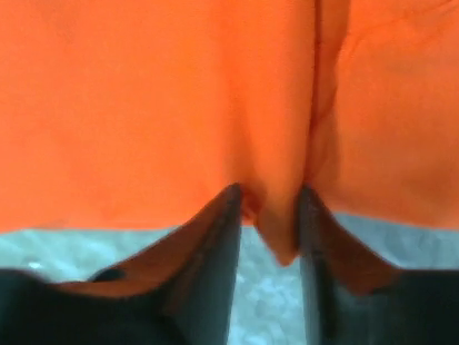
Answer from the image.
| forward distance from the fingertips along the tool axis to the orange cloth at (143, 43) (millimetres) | 34 |
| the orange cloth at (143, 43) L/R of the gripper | left |
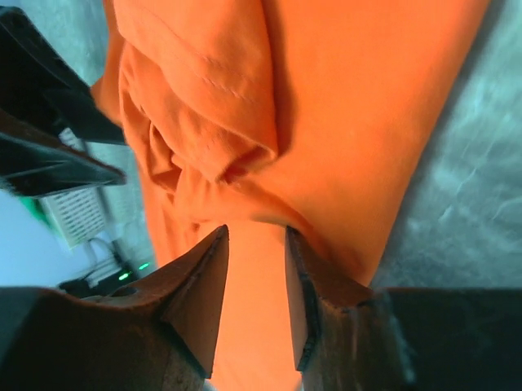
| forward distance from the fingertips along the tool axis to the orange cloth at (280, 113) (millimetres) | 19 |
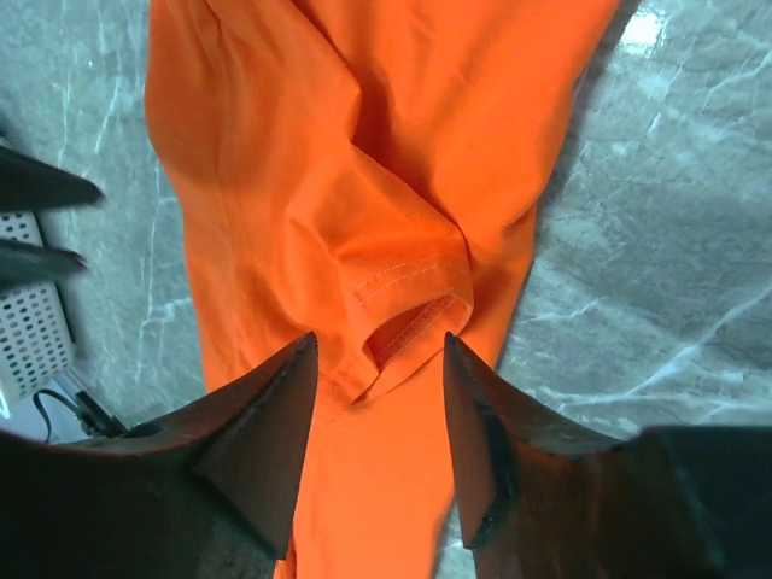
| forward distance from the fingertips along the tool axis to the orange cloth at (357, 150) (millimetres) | 64 |
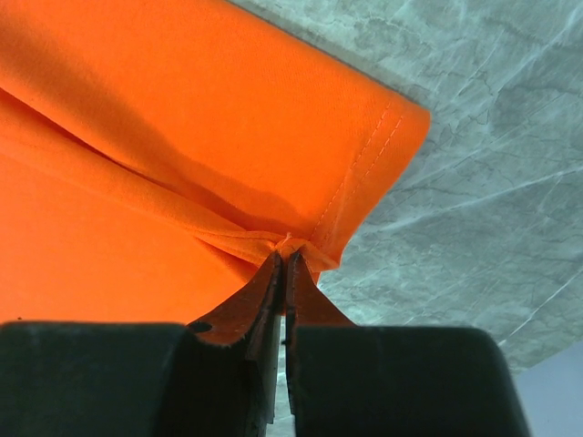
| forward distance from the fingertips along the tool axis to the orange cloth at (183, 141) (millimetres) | 43 |
